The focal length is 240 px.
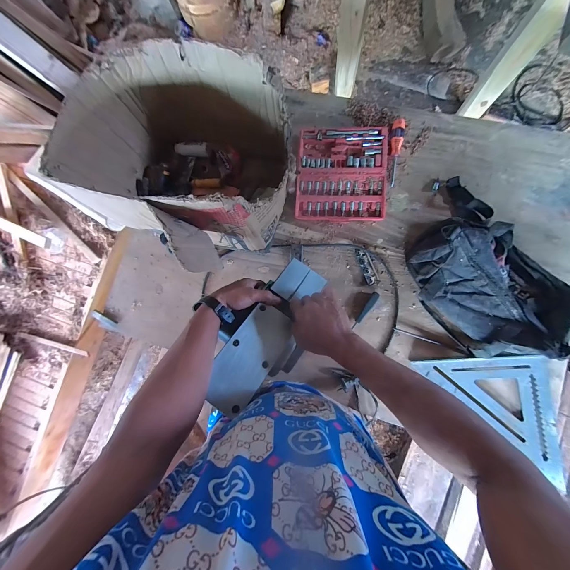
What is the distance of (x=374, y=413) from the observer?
0.598 meters

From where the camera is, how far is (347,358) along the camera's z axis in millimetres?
403

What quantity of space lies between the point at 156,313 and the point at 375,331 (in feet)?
2.003

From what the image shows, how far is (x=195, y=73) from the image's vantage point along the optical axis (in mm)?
526

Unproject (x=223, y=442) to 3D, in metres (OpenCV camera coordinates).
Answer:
(-0.082, 0.212, 0.327)

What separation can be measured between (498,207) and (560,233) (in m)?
0.147

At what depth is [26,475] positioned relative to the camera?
1.031 meters

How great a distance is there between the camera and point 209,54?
479 millimetres

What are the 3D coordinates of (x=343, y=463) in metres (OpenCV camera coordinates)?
(0.068, 0.208, 0.283)

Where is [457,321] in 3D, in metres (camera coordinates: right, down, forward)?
(0.413, 0.087, 0.578)

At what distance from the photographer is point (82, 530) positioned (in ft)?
0.693

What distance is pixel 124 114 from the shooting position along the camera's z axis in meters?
0.582

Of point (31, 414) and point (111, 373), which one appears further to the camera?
point (111, 373)

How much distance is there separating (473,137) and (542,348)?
0.546 meters

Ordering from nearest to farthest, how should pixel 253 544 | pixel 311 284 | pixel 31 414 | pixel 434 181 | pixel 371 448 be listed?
1. pixel 253 544
2. pixel 371 448
3. pixel 311 284
4. pixel 434 181
5. pixel 31 414

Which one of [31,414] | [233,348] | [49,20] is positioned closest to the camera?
[233,348]

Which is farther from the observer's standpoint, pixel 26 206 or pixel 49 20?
pixel 49 20

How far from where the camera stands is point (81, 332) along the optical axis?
1.062 m

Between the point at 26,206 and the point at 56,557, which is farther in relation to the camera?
the point at 26,206

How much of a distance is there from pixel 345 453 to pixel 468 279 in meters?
0.504

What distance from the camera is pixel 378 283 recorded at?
639mm

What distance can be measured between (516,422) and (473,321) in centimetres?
26.0

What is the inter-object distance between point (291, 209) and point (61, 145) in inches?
19.82
